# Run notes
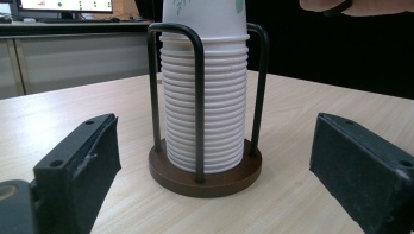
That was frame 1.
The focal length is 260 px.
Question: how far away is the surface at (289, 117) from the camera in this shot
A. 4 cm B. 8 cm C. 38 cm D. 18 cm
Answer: C. 38 cm

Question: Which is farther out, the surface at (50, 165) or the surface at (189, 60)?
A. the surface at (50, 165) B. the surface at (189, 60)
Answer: B. the surface at (189, 60)

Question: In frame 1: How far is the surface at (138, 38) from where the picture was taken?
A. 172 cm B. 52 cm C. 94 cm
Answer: A. 172 cm

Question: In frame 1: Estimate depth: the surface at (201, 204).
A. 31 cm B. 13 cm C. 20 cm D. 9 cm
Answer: C. 20 cm

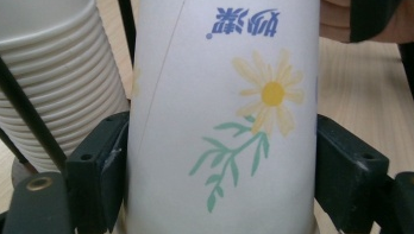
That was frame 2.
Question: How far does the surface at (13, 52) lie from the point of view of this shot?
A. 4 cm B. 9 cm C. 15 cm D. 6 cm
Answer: B. 9 cm

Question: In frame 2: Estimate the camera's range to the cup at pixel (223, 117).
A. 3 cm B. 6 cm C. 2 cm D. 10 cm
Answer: B. 6 cm

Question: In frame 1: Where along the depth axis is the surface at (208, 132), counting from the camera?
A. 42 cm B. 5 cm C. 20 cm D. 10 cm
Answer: C. 20 cm

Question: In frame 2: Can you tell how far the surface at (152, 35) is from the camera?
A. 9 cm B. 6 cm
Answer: B. 6 cm

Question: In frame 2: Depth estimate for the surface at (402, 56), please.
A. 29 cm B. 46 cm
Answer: A. 29 cm

